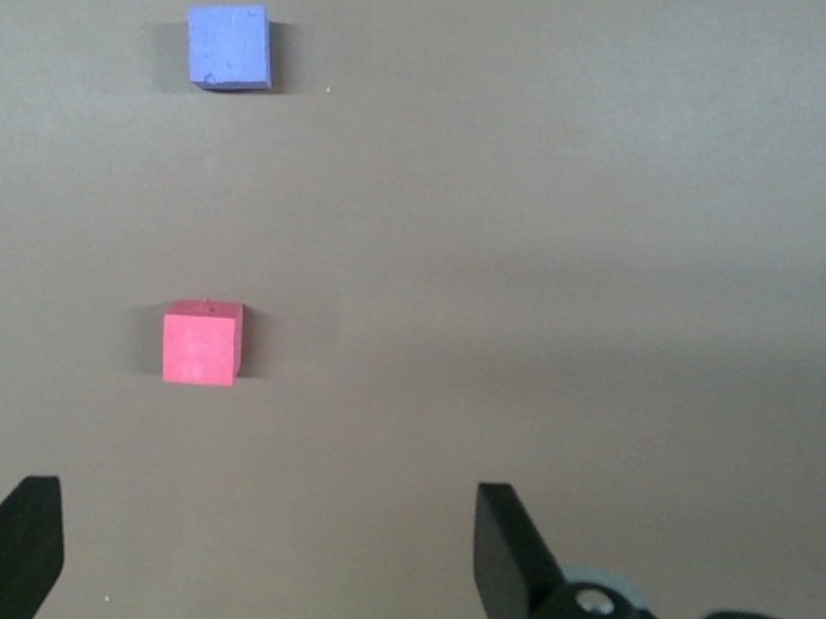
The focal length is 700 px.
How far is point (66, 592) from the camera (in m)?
0.686
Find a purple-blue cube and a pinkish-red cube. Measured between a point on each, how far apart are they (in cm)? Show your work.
Purple-blue cube: pixel (227, 47), depth ≈ 55.6 cm
Pinkish-red cube: pixel (205, 344), depth ≈ 59.1 cm
Gap in the image plane ≈ 24.1 cm
Depth gap = 59.1 − 55.6 = 3.5 cm
Total distance = √(gap in the image plane² + depth gap²) = √(24.1² + 3.5²) = 24.4 cm
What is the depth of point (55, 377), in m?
0.656
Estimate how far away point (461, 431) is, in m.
0.661
